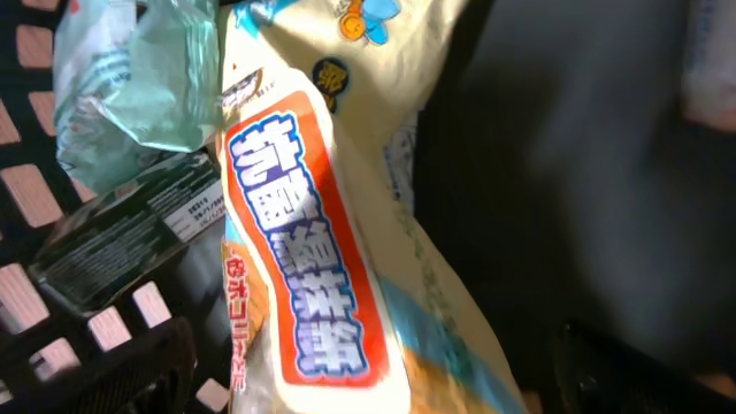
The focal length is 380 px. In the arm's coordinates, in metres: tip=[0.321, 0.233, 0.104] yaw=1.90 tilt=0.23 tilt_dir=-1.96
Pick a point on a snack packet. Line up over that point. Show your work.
Snack packet: pixel (301, 253)
Spot straight below the gripper: (371, 325)
Error right in the image ≈ -0.024 m
Error up in the image ≈ 0.013 m
Image right, in the arm's axes = (cos(yaw), sin(yaw)) = (cos(1.90), sin(1.90)) = (-0.323, 0.946)
Image up, in the arm's axes = (-sin(yaw), cos(yaw)) = (-0.946, -0.323)
Move = error right · image right + error up · image up = -0.024 · (-0.323, 0.946) + 0.013 · (-0.946, -0.323) = (-0.005, -0.027) m
Target = tip + move = (0.321, 0.233) + (-0.005, -0.027) = (0.316, 0.206) m
Length of the move = √((-0.005)² + (-0.027)²) = 0.027 m
Lined up to begin with (within 0.02 m)? 0.027 ≥ 0.02, so no
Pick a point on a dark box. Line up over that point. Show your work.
Dark box: pixel (127, 236)
Spot straight below the gripper: (371, 325)
Error right in the image ≈ -0.085 m
Error up in the image ≈ 0.013 m
Image right, in the arm's axes = (cos(yaw), sin(yaw)) = (cos(1.90), sin(1.90)) = (-0.323, 0.946)
Image up, in the arm's axes = (-sin(yaw), cos(yaw)) = (-0.946, -0.323)
Move = error right · image right + error up · image up = -0.085 · (-0.323, 0.946) + 0.013 · (-0.946, -0.323) = (0.015, -0.085) m
Target = tip + move = (0.321, 0.233) + (0.015, -0.085) = (0.336, 0.148) m
Length of the move = √(0.015² + (-0.085)²) = 0.086 m
Lined up to begin with (within 0.02 m)? 0.086 ≥ 0.02, so no
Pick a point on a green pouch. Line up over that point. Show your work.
Green pouch: pixel (150, 81)
Spot straight below the gripper: (371, 325)
Error right in the image ≈ -0.064 m
Error up in the image ≈ 0.062 m
Image right, in the arm's axes = (cos(yaw), sin(yaw)) = (cos(1.90), sin(1.90)) = (-0.323, 0.946)
Image up, in the arm's axes = (-sin(yaw), cos(yaw)) = (-0.946, -0.323)
Move = error right · image right + error up · image up = -0.064 · (-0.323, 0.946) + 0.062 · (-0.946, -0.323) = (-0.038, -0.081) m
Target = tip + move = (0.321, 0.233) + (-0.038, -0.081) = (0.283, 0.152) m
Length of the move = √((-0.038)² + (-0.081)²) = 0.089 m
Lined up to begin with (within 0.02 m)? 0.089 ≥ 0.02, so no
